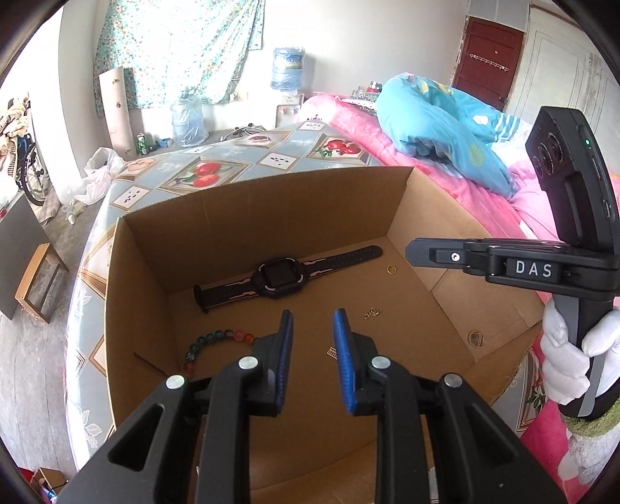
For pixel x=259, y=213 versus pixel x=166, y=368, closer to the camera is pixel x=166, y=368.
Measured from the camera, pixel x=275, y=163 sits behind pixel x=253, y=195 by 23.7cm.
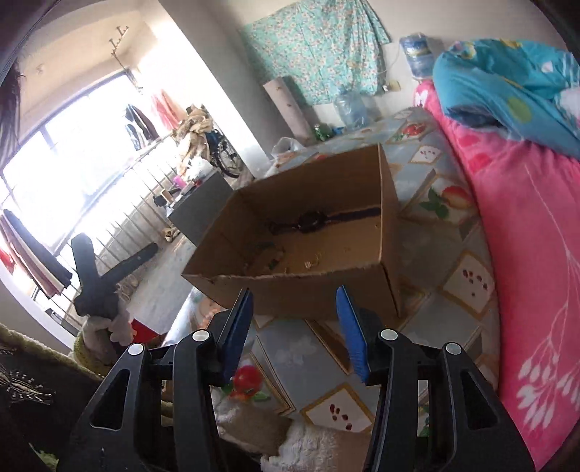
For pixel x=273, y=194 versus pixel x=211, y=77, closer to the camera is pixel x=273, y=194.
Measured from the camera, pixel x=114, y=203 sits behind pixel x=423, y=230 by 158.2cm.
